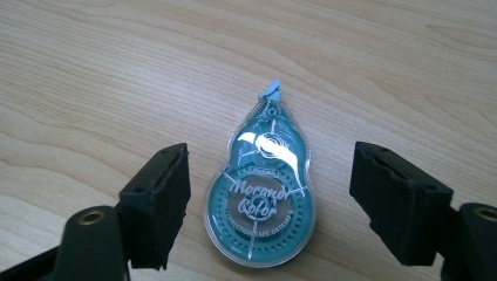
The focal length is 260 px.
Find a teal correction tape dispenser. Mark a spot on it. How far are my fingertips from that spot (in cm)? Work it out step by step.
Where the fingertips would meet: at (268, 155), depth ≈ 11.2 cm
Teal correction tape dispenser: at (259, 212), depth ≈ 11.1 cm
Ahead = object depth - fingertip depth = 11.1 - 11.2 = -0.1 cm
Right of the fingertips ≈ -0.4 cm
Down from the fingertips ≈ 2.5 cm
Distance = √(ahead² + right² + down²) = √((-0.1)² + (-0.4)² + 2.5²) = 2.5 cm
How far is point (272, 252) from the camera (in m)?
0.110
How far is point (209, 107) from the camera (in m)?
0.150
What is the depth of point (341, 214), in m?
0.124
